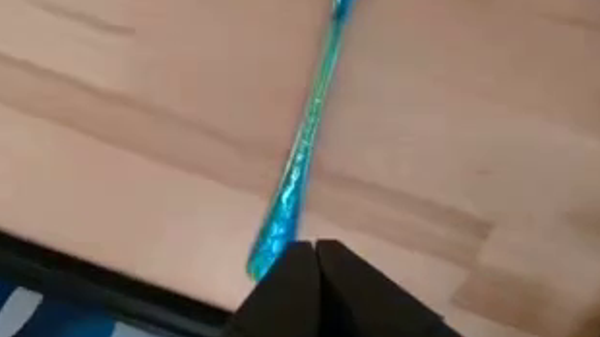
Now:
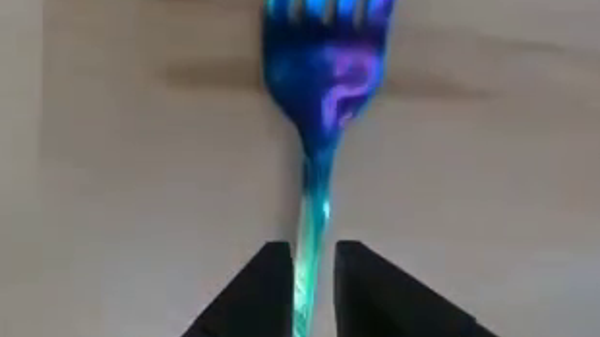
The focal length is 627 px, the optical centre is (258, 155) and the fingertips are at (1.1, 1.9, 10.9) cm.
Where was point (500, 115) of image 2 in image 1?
[474, 2]
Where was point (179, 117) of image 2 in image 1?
out of view
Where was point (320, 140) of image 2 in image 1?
out of view
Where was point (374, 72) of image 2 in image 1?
out of view
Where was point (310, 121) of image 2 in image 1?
out of view
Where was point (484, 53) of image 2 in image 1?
out of view
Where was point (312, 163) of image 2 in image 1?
[341, 2]
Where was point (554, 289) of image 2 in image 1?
[494, 138]
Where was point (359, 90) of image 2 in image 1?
out of view
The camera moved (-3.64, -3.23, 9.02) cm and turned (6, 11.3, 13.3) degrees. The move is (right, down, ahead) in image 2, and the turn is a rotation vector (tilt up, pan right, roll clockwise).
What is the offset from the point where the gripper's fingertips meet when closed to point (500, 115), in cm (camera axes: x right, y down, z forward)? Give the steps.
Same point in image 1: (474, 2)
Lens distortion: small
Corrected for the turn = (474, 2) rotated by (-6, -11.3, -13.3) degrees = (310, 46)
Parallax in x = 310 - 500 = -190 px
Pixels from centre = 310 - 258 = 52 px
Depth = (focal length * move right - pixels from centre * move ahead) / parallax = (627 * (-3.64) - 52 * 9.02) / (-190) = (-2282.28 - 469.04) / (-190) = -2751.32 / (-190) = 14.5 cm
Right of the camera = (x - centre x) * depth / focal length = (500 - 258) * 14.5 / 627 = 5.6 cm
Down from the camera = (y - centre y) * depth / focal length = (115 - 155) * 14.5 / 627 = -0.9 cm
Offset = (right, down, depth) - fingertips = (5.6, -0.9, 14.5) - (1.1, 1.9, 10.9) = (4.5, -2.8, 3.6) cm
Between the fingers? no
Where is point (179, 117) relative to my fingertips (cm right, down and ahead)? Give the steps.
Same point in image 1: out of view, so can't triangulate
Depth ≈ 13.1 cm
Right of the camera = (x - centre x) * depth / focal length = (179 - 258) * 13.1 / 627 = -1.7 cm
Down from the camera = (y - centre y) * depth / focal length = (117 - 155) * 13.1 / 627 = -0.8 cm
Offset = (right, down, depth) - fingertips = (-1.7, -0.8, 13.1) - (1.1, 1.9, 10.9) = (-2.8, -2.7, 2.2) cm
Between the fingers? no
